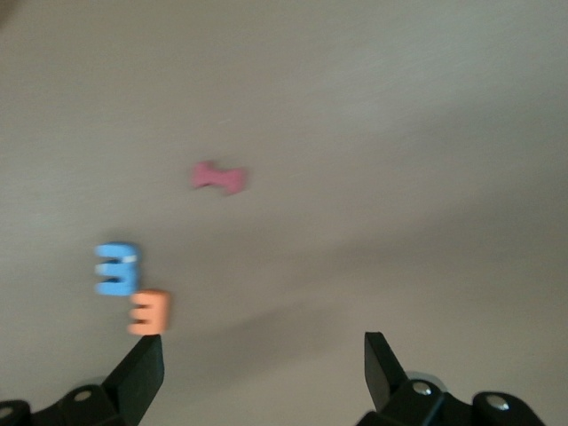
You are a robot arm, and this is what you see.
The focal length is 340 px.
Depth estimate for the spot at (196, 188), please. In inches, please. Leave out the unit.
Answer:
9.4
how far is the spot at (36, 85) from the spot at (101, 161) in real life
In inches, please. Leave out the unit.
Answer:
2.6
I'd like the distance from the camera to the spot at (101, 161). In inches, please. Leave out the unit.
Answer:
9.3
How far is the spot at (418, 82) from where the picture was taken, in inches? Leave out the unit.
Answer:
9.0
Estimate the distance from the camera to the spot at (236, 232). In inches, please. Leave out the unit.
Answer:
9.6
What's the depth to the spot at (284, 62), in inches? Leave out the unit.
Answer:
8.9
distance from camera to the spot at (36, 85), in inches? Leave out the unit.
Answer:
9.0
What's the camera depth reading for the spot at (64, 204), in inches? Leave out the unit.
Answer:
9.5
